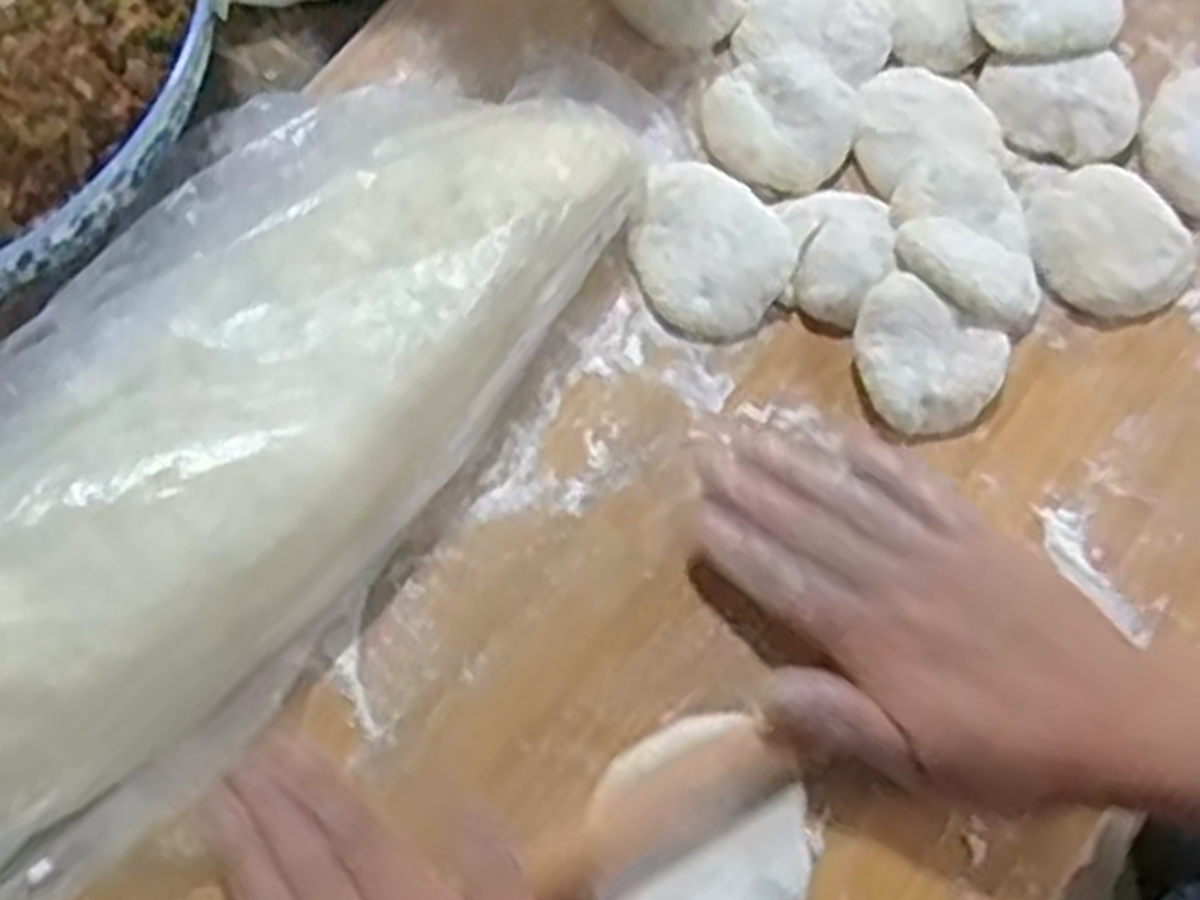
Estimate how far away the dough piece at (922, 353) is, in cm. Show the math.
Edge pixels: (859, 308), (996, 398)
True span ≈ 6.6 cm
Span in the image = √((996 − 859)² + (398 − 308)²) = 164 px
Focal length ≈ 1300 px
Distance = focal length × true span ÷ span in the image = 1300 × 6.6 ÷ 164 = 52.3 cm
